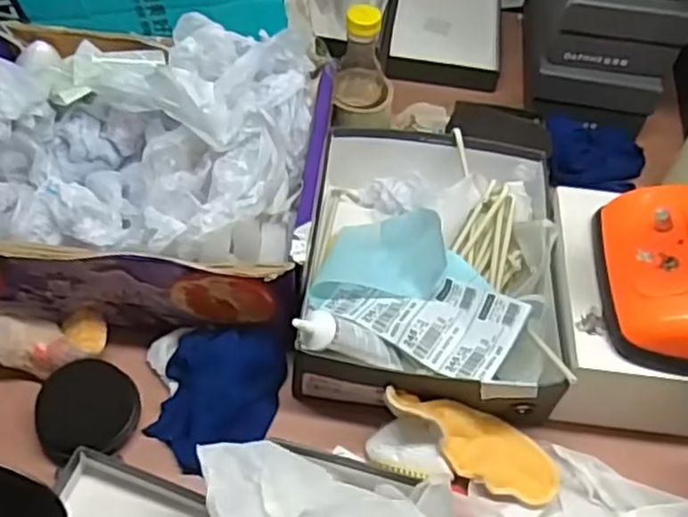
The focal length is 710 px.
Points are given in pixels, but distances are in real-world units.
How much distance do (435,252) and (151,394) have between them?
315 mm

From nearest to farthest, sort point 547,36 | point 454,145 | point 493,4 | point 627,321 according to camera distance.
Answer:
point 627,321 → point 454,145 → point 547,36 → point 493,4

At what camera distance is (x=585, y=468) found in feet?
2.149

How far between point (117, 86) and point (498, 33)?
62.5 cm

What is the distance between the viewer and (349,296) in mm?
765

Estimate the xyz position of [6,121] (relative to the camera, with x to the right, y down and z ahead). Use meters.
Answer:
(-0.332, -0.135, 0.699)

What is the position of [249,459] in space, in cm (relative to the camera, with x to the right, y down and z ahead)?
(-7.8, 16.5, 58.1)

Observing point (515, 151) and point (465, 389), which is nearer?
point (465, 389)

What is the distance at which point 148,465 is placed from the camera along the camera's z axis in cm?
65.9

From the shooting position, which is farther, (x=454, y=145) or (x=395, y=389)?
(x=454, y=145)

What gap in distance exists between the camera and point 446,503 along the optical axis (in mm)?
573

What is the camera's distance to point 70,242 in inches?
26.30

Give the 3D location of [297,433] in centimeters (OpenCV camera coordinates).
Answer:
(-4.6, 17.2, 69.4)

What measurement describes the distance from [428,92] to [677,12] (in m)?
0.324

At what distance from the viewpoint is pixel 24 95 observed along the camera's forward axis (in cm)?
72.9

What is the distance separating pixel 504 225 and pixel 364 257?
0.159 m

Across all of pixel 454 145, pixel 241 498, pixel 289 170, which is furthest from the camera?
pixel 454 145

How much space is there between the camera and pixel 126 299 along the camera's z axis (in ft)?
2.294

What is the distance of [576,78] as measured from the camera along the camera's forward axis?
894 mm

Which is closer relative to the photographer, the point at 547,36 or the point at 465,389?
the point at 465,389

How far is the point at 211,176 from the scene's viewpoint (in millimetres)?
674

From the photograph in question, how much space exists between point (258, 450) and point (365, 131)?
0.447 meters
